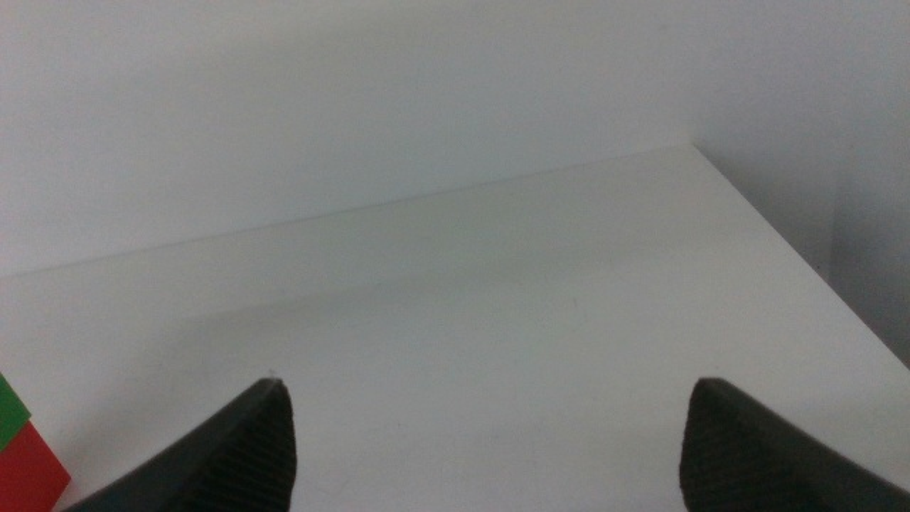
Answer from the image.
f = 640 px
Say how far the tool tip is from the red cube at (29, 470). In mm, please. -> 339 millimetres.
